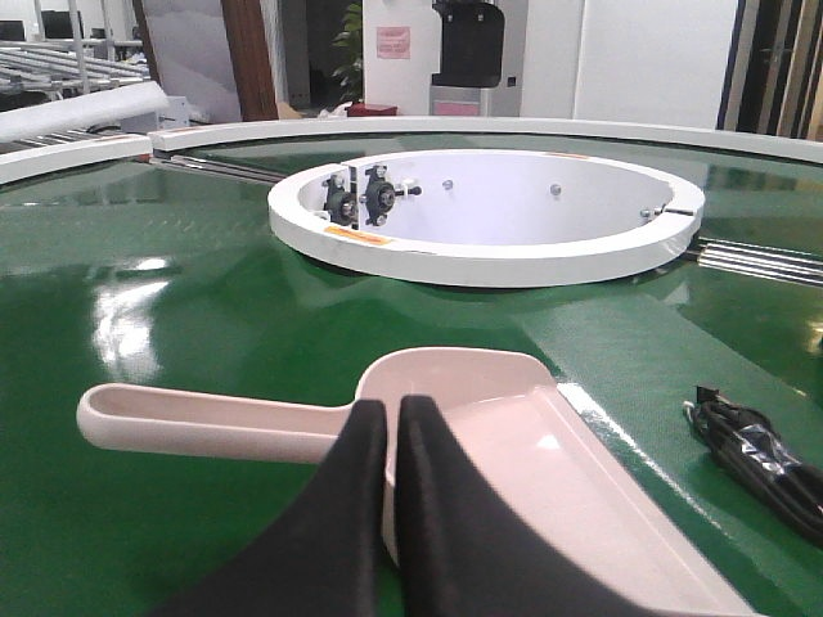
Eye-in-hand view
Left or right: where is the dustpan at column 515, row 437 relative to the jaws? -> Right
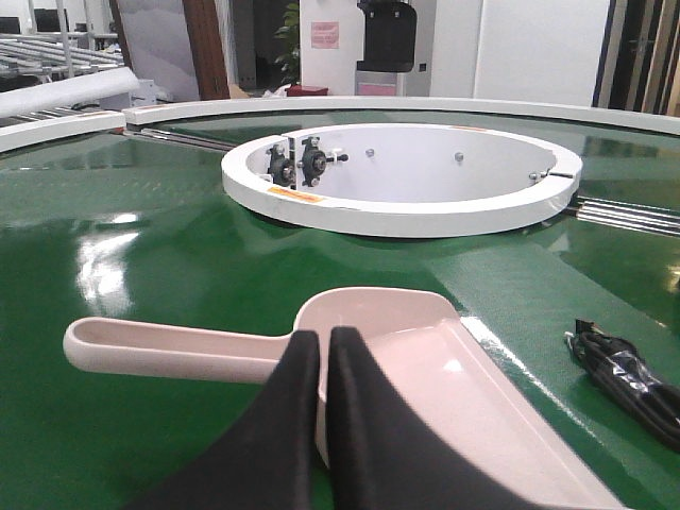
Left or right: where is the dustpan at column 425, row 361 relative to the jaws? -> Right
